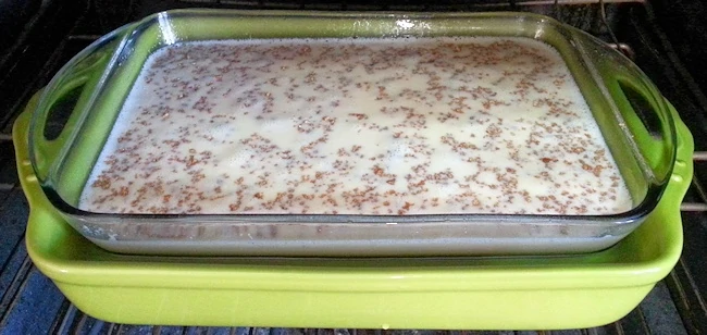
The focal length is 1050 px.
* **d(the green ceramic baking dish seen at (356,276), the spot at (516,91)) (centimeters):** 22.1
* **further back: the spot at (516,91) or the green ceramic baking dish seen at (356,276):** spot at (516,91)
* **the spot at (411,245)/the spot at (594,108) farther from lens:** spot at (594,108)
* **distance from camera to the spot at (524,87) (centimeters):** 71.4
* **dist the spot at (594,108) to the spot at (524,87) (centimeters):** 5.1
